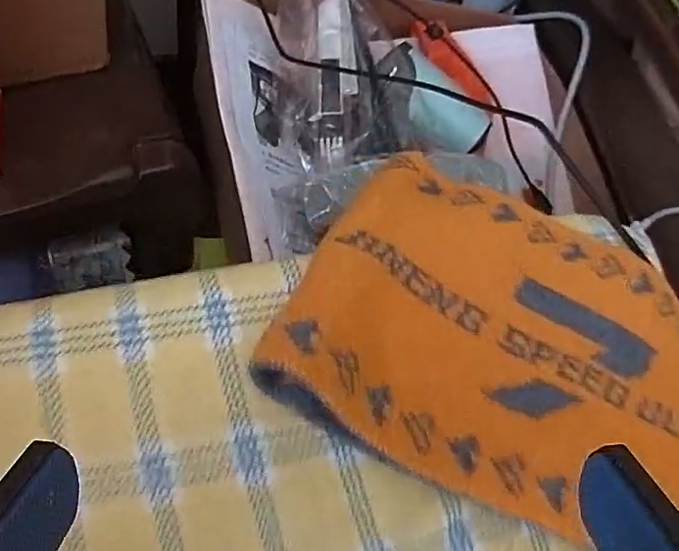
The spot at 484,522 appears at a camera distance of 0.185 meters.
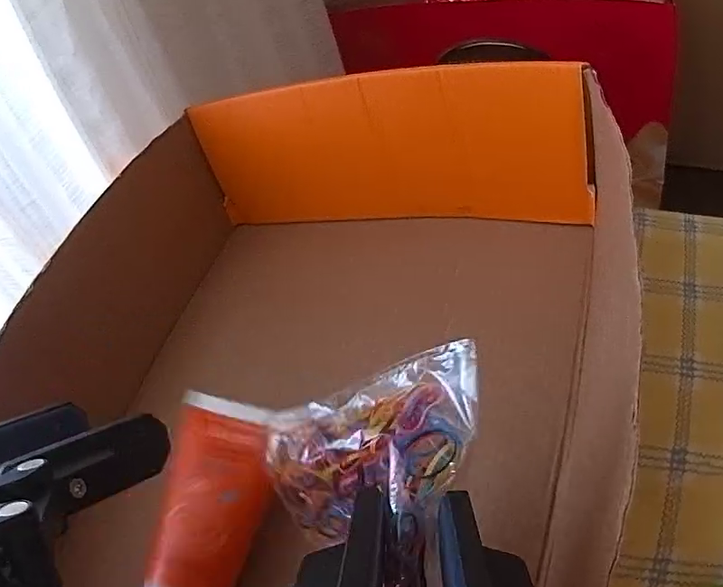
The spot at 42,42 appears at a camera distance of 0.240 meters.
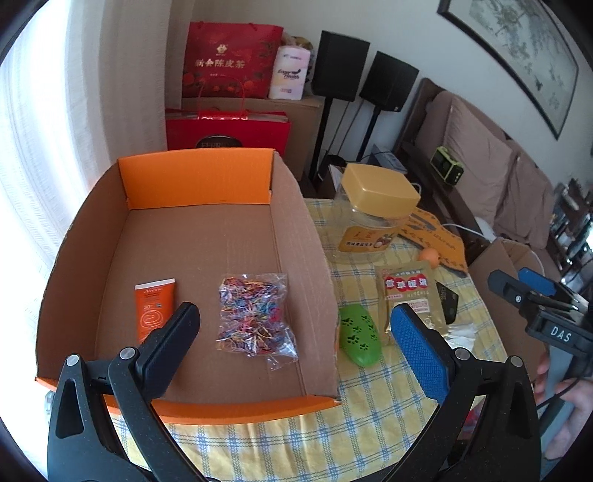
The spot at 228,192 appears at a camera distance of 0.326 meters.
